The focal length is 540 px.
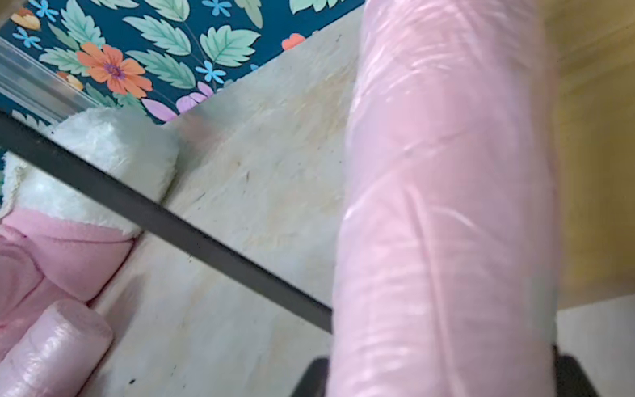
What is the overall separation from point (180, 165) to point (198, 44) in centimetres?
13.2

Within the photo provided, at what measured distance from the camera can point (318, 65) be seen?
16.91 inches

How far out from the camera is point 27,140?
0.486 feet

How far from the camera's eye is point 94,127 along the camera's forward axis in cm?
45.5

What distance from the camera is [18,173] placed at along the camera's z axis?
0.459 meters

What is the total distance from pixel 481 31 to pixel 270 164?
30.4 centimetres

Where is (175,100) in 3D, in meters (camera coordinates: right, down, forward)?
(-0.164, -0.115, 0.695)

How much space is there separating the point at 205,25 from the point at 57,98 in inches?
10.76

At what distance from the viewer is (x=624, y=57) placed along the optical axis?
0.182 m

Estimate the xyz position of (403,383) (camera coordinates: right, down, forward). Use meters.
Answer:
(0.013, 0.023, 0.080)

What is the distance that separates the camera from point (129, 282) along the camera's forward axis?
1.573 feet

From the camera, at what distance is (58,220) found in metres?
0.461

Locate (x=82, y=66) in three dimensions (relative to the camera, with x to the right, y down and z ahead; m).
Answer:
(-0.272, -0.152, 0.698)

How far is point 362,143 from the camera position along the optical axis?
103 millimetres

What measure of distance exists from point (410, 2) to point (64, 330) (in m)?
0.366

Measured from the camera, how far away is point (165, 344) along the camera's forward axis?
37.6 centimetres
